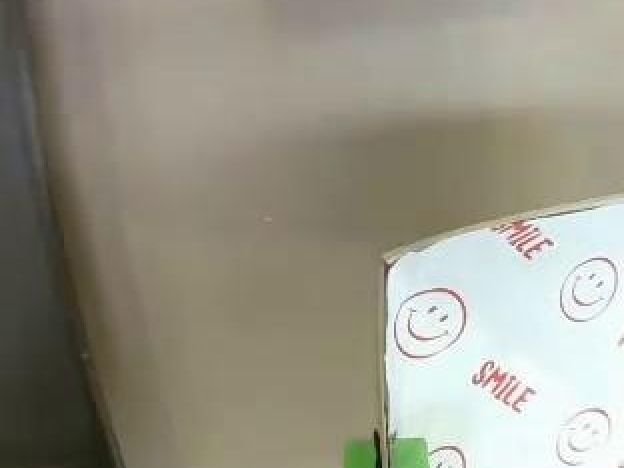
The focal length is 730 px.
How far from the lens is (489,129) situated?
0.283 meters

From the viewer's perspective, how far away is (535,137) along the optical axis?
284 mm

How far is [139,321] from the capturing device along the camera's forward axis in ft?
0.995

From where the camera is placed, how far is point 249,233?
294 mm

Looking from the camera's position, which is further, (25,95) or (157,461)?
(157,461)

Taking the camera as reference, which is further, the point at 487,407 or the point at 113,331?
the point at 113,331

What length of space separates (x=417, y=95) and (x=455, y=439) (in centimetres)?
15.4

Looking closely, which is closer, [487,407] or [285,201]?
[487,407]

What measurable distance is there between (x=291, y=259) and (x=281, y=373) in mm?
52

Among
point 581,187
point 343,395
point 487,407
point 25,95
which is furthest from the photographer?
point 343,395

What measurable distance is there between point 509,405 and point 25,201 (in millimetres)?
209

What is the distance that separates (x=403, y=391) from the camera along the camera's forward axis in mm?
158

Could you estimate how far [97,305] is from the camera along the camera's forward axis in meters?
0.301

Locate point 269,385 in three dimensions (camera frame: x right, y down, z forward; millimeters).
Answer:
(-19, 66, 312)

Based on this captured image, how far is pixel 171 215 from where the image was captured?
0.955ft

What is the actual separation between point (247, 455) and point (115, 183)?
13.5cm

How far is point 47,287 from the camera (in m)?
0.293

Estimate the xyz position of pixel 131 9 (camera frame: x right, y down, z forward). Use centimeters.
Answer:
(-7.2, -8.7, 26.8)

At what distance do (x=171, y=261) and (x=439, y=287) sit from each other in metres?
0.168

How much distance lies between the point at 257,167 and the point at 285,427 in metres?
0.117

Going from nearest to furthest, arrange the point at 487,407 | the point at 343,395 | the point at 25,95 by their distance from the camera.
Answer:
the point at 487,407 < the point at 25,95 < the point at 343,395

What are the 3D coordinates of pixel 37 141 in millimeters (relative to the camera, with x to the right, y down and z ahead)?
(-110, -37, 275)

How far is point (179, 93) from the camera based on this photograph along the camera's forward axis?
27.8cm
